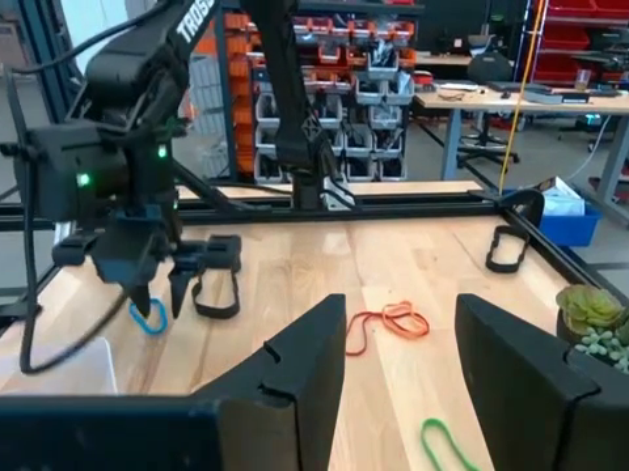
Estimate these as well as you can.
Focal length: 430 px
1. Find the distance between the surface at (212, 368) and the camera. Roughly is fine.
That's 0.45 m.
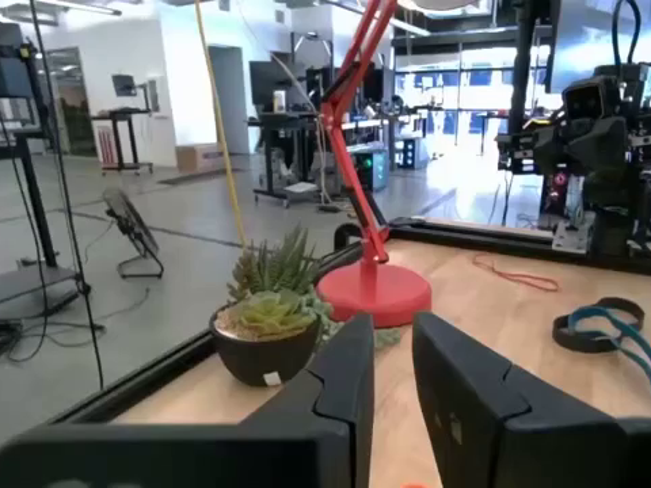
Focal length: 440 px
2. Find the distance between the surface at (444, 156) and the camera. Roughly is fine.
That's 4.61 m.
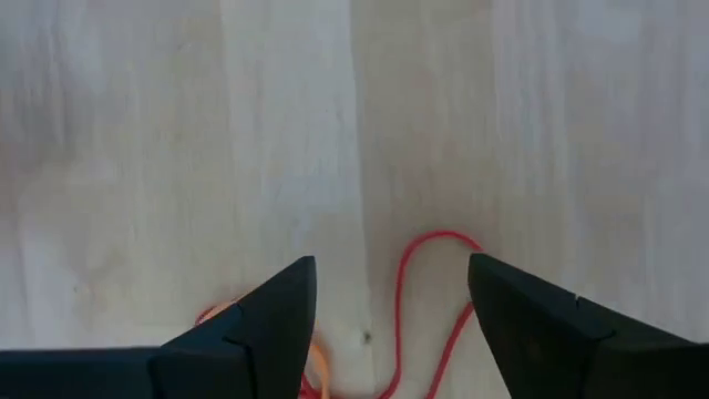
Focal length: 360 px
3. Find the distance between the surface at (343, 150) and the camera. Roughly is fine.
That's 0.14 m.
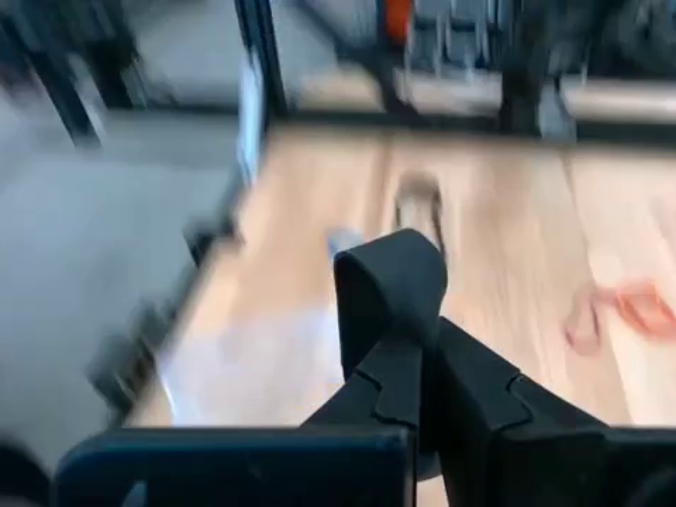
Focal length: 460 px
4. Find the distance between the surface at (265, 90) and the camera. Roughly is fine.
That's 0.64 m.
